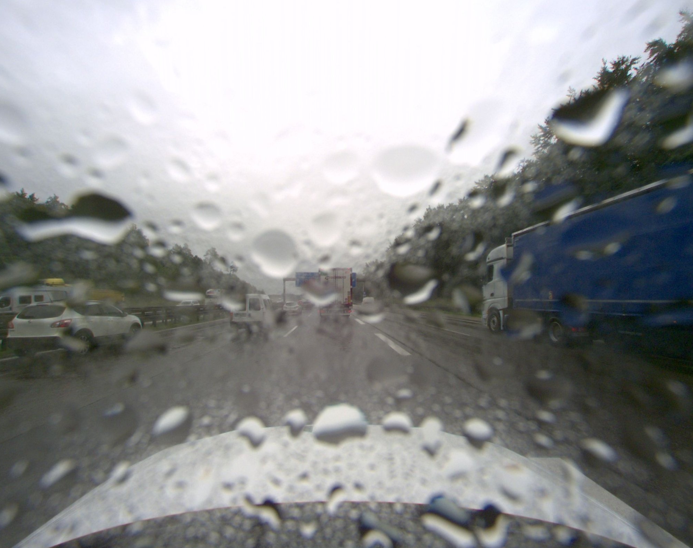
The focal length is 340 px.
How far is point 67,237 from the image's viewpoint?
59.9 metres

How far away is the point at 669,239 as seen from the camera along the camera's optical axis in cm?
735

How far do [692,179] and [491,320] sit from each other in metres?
8.86

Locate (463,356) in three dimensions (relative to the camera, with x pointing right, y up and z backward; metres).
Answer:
(3.00, -2.15, -8.86)

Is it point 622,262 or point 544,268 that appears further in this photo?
point 544,268

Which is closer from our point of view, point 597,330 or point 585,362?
point 585,362

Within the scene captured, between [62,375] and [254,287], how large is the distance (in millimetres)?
8096

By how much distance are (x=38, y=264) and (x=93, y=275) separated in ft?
46.2

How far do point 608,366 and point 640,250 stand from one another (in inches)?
105

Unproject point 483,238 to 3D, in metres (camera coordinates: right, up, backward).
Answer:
(18.18, 4.55, -46.94)

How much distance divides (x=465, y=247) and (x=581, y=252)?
3805 cm

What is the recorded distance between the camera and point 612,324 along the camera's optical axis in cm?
933

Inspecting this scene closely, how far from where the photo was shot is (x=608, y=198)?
892 cm

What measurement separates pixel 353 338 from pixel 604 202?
61.6ft

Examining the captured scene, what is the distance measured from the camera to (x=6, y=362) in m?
7.82

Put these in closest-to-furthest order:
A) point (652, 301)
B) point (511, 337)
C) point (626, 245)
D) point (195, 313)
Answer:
1. point (652, 301)
2. point (626, 245)
3. point (511, 337)
4. point (195, 313)

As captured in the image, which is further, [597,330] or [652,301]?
[597,330]

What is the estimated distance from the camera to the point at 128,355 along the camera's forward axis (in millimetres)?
11074

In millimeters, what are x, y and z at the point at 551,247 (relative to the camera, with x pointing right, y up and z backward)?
(6381, 790, -11085)

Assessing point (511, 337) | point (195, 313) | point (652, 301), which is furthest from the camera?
point (195, 313)

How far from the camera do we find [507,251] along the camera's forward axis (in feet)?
45.3

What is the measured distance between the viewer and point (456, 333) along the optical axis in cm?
1471

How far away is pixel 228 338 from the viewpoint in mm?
14933
